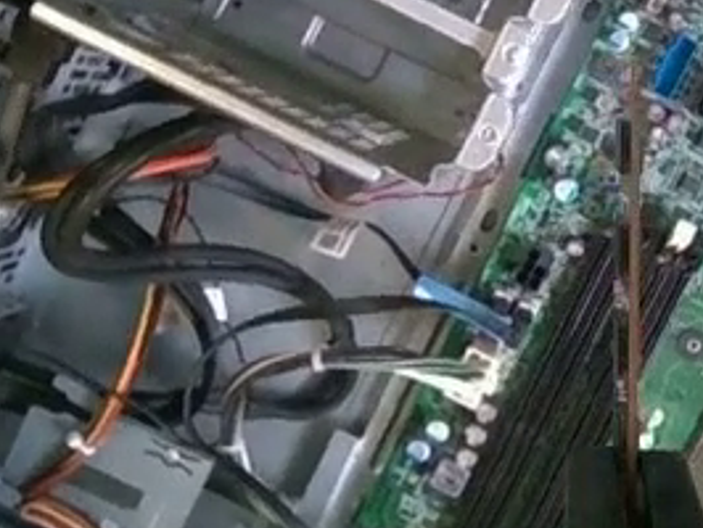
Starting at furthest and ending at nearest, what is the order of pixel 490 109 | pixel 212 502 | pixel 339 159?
pixel 212 502 > pixel 339 159 > pixel 490 109

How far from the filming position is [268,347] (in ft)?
1.31

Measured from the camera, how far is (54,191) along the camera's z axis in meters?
0.33

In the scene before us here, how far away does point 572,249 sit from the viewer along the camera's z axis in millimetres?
352

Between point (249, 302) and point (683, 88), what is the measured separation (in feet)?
0.57

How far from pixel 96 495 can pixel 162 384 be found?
4.7cm

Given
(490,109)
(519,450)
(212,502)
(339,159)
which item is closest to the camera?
(490,109)

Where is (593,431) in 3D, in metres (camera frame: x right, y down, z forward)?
(0.085, 0.059, 0.366)

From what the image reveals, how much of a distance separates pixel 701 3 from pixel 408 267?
0.14 metres

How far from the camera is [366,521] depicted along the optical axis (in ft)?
1.29

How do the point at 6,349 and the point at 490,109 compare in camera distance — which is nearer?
the point at 490,109

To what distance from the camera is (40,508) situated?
36.5 centimetres

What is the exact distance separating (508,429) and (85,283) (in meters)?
0.16

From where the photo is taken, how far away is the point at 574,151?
35.7 cm

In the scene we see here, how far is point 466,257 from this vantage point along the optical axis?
0.38 metres

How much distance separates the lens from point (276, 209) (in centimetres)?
38.6

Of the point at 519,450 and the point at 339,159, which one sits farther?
the point at 519,450

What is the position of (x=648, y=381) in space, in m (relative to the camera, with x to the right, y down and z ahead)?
(0.106, 0.042, 0.365)

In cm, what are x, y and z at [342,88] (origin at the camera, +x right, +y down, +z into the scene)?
(-0.3, -6.4, 38.1)

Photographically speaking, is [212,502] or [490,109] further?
[212,502]

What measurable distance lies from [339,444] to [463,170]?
19.0 cm

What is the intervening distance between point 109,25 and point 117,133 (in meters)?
0.13

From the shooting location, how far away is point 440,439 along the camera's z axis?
0.38 m
